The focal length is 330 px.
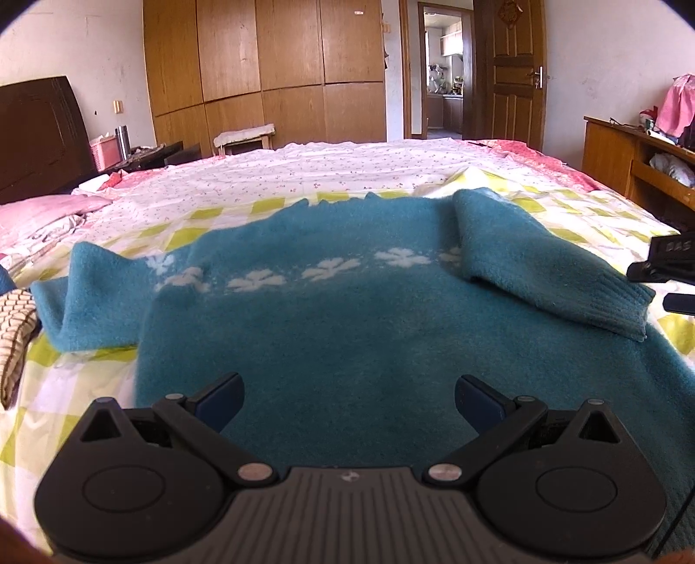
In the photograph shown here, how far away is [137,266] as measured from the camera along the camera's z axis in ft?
1.053

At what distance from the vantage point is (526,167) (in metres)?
0.767

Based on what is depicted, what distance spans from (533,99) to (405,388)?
8.639ft

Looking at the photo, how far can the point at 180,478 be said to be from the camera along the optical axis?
2.04 inches

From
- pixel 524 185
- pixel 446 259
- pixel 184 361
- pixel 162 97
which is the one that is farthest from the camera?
pixel 162 97

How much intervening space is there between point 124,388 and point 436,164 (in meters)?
0.769

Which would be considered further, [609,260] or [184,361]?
[609,260]

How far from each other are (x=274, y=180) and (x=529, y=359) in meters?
0.646

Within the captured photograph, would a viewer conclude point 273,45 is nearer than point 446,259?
No

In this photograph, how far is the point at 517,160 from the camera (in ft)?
2.736

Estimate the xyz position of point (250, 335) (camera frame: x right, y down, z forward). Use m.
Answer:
(-0.071, 0.025, 0.226)

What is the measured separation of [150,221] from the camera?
0.568m

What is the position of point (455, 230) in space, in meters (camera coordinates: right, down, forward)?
(0.126, -0.083, 0.362)

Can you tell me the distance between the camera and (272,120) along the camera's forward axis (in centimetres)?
189.4

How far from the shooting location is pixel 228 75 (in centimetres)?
165.3

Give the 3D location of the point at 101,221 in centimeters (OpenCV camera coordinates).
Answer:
(-63.8, -20.3, 63.3)

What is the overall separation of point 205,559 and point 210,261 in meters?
0.320

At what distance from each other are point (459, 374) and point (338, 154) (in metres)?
0.816

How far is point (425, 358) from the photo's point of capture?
0.691 ft

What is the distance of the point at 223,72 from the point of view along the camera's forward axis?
163.6 cm

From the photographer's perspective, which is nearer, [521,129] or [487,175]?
[487,175]

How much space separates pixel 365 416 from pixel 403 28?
2.973 m

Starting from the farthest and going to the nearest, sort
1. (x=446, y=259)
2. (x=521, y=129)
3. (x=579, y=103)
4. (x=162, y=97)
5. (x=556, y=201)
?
(x=521, y=129)
(x=162, y=97)
(x=579, y=103)
(x=556, y=201)
(x=446, y=259)
